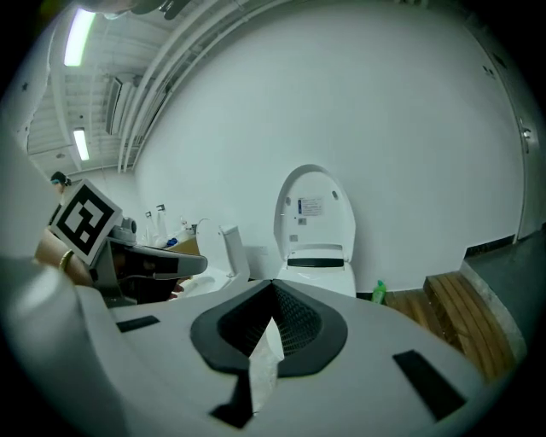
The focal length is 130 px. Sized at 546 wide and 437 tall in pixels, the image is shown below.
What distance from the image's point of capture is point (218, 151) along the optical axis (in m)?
1.002

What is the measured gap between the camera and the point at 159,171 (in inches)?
64.88

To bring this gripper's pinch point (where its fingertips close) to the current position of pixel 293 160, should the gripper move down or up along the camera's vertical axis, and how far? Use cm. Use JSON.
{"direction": "up", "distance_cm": 40.2}

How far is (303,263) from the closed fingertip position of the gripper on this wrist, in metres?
0.600

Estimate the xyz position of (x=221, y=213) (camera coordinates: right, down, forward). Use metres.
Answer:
(-0.477, -0.023, 1.162)

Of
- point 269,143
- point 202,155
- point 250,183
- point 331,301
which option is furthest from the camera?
point 202,155

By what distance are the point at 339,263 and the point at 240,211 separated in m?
0.815

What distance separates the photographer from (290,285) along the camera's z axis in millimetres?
94

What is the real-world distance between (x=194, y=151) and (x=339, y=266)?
5.240 ft

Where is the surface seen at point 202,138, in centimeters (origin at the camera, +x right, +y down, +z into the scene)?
(-68.0, -76.3, 105.6)

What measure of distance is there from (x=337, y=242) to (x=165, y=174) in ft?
7.506

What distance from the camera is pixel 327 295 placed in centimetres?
7.4

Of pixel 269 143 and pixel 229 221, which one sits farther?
pixel 229 221

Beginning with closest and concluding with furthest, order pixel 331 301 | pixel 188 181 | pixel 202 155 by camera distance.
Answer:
1. pixel 331 301
2. pixel 202 155
3. pixel 188 181

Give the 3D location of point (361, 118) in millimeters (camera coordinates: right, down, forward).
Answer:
(499, -547, 522)

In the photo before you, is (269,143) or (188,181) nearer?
(269,143)

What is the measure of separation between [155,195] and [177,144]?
4.364ft

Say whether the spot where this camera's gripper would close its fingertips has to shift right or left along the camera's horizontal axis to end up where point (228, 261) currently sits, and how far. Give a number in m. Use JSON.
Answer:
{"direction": "left", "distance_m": 0.282}

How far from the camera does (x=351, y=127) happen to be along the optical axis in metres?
0.565

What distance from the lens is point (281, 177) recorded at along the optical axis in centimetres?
82.5

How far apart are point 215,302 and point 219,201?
1.173 metres

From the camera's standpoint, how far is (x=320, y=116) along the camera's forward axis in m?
0.618

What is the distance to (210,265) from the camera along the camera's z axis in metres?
0.925

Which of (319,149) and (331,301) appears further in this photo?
(319,149)

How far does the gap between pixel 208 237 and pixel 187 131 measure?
126.2cm

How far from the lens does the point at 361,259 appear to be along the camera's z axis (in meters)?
0.710

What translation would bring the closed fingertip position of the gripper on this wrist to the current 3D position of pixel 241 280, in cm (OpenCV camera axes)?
(-21.2, 41.8, 76.1)
